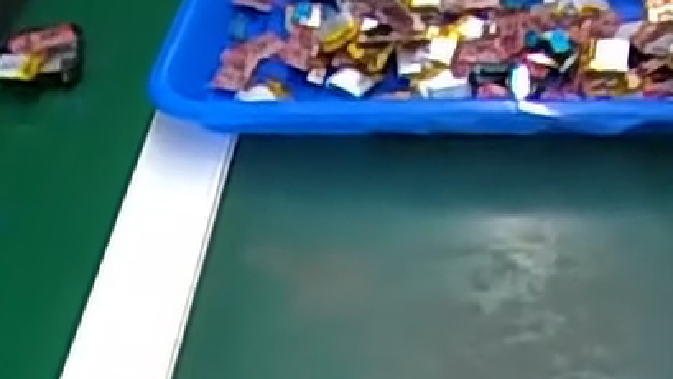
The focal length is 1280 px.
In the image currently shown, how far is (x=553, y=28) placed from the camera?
1.953 feet

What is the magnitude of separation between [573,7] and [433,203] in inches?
4.94

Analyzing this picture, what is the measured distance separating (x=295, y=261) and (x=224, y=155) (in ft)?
0.270

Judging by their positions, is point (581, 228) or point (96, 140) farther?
point (96, 140)

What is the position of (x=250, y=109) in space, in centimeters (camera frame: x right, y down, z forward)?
(-3.7, -3.5, 56.7)

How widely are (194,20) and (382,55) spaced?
0.320 ft

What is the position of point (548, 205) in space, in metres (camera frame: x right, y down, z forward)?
(0.092, 0.007, 0.553)

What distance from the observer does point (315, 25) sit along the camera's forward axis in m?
0.623

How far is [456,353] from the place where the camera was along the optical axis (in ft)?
1.560

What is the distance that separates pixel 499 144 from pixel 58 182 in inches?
9.56

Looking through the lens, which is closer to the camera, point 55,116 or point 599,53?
point 599,53

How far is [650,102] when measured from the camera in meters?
0.525

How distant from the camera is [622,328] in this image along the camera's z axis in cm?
47.3

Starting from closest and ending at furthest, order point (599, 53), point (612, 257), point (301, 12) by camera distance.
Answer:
point (612, 257)
point (599, 53)
point (301, 12)

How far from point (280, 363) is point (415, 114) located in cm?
13.8

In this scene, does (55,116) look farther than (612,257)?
Yes

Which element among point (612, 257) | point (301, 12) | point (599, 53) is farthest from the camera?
point (301, 12)

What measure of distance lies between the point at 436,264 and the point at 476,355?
57 millimetres

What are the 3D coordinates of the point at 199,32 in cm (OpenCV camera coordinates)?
(-6.5, -7.6, 62.5)

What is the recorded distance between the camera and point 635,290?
0.488m

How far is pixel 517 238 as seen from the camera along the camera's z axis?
522 millimetres

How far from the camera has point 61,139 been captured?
659mm

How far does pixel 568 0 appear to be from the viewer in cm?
61.4
